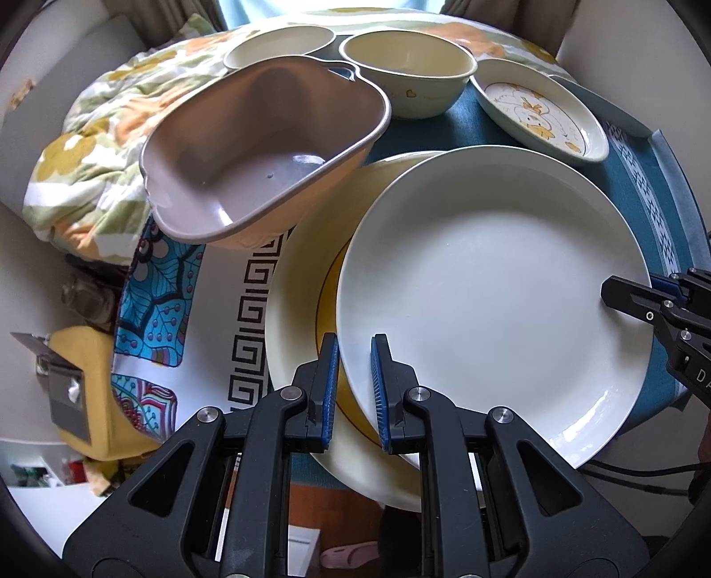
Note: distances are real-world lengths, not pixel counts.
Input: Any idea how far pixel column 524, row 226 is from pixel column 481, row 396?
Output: 10.6 centimeters.
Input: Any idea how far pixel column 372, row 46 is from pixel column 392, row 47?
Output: 2.4 centimeters.
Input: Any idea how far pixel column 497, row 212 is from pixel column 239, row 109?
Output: 22.7 centimeters.
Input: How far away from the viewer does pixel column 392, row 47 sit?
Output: 22.1 centimeters.
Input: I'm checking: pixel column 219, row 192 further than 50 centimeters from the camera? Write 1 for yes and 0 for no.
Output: 0
